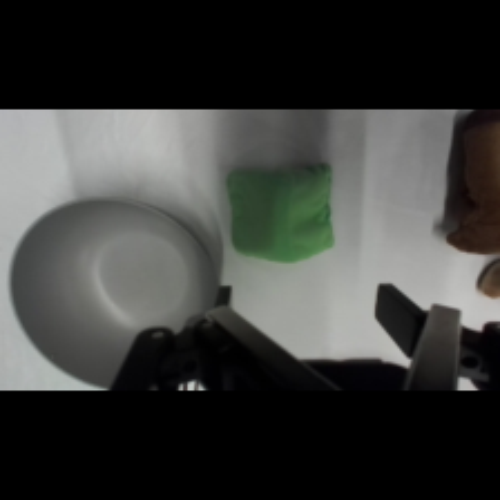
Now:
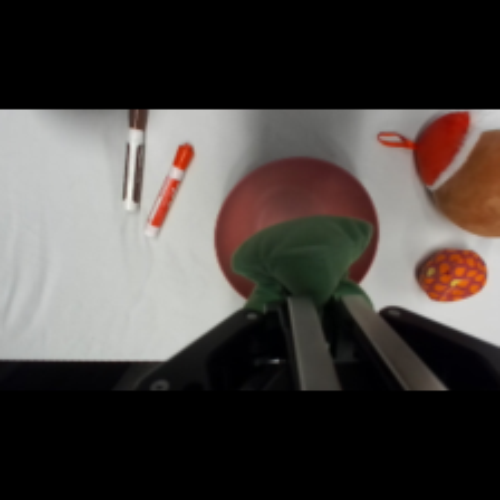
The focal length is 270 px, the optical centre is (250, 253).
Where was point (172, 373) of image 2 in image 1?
on the gripper
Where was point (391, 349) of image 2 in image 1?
on the gripper
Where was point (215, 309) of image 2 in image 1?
out of view
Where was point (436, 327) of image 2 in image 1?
on the gripper
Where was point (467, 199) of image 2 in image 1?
out of view
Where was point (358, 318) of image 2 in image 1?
on the gripper
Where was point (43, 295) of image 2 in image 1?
out of view
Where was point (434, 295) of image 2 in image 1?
out of view
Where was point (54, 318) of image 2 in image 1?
out of view
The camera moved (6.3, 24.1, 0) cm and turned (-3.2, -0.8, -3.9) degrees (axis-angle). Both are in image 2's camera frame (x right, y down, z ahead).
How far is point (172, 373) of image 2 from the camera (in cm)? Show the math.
Same point in image 1: it moves with the camera, so can't triangulate
Depth ~ 7.9 cm
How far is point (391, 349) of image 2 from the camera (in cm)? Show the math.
Same point in image 1: it moves with the camera, so can't triangulate
Depth ~ 8.1 cm
